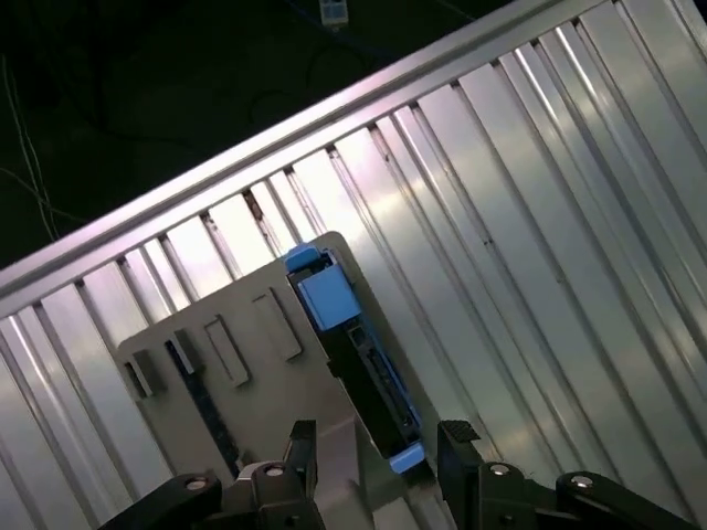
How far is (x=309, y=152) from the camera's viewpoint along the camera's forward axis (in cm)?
37.0

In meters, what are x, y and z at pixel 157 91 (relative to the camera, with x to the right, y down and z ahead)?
(-0.536, -0.496, 1.204)

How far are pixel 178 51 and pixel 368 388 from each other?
1292mm

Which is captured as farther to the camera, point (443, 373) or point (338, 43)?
point (338, 43)

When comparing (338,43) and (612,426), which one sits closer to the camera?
(612,426)

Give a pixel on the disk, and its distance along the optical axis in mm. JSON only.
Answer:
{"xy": [356, 353], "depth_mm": 209}

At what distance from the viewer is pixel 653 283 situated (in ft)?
1.205

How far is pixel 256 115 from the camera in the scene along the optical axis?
3.961 feet

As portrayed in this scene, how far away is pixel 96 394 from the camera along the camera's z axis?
362mm

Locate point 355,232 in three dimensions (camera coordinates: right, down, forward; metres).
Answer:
(0.004, -0.031, 0.367)

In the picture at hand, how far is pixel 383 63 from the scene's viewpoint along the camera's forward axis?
47.81 inches

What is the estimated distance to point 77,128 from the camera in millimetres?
1202

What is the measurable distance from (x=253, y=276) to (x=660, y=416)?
14.10 inches

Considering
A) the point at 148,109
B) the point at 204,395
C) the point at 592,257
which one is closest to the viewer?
the point at 204,395

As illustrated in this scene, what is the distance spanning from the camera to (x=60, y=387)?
36.2cm

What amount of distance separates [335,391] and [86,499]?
0.743 ft

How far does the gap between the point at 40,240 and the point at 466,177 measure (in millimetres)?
1270

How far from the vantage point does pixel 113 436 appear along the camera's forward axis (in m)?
0.361
